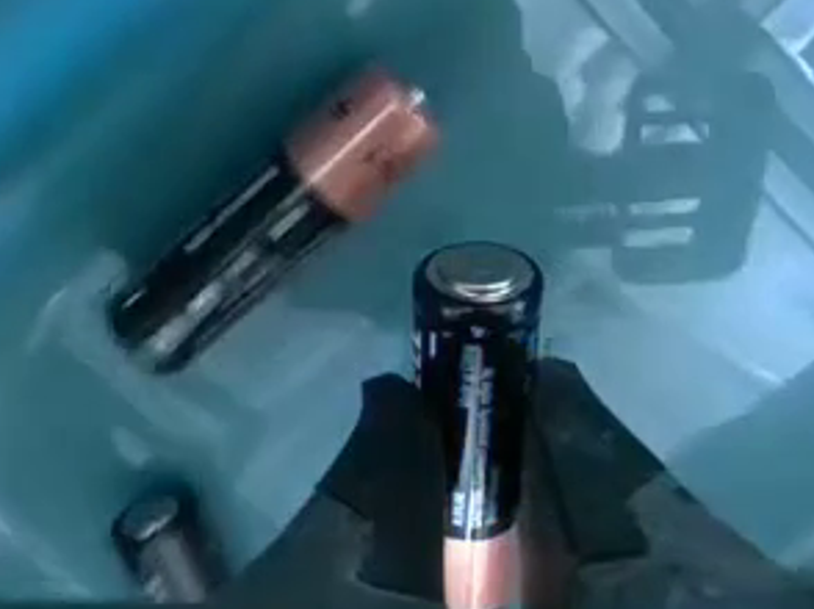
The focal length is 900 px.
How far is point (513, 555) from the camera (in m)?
0.074
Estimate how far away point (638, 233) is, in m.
0.122
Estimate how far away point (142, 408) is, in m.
0.130
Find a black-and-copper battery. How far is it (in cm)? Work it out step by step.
Location: (366, 139)
Edge pixels: (135, 353), (421, 91)
Apparent size = √((421 − 135)² + (353 − 91)²) = 388 px
True size ≈ 4.9 cm
Depth = focal length × true size ÷ apparent size = 900 × 4.9 ÷ 388 = 11.4 cm
